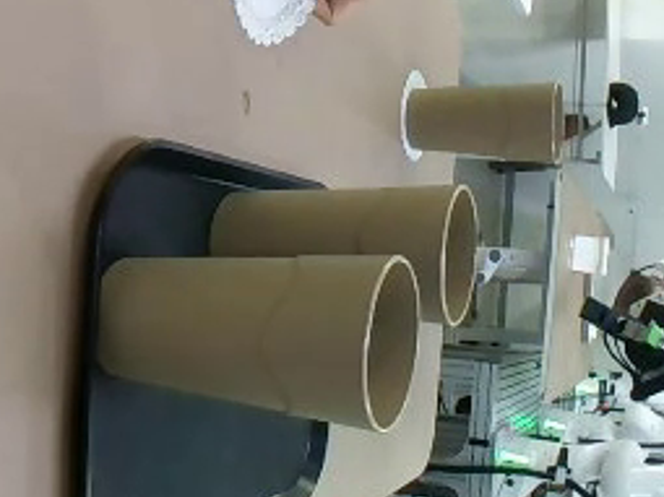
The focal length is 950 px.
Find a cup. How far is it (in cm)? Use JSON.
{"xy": [311, 336], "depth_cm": 42.7}
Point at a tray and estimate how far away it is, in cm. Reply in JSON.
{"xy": [178, 472], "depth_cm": 58.7}
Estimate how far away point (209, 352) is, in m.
0.453
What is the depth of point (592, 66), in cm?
367.5
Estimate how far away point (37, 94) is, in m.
0.428
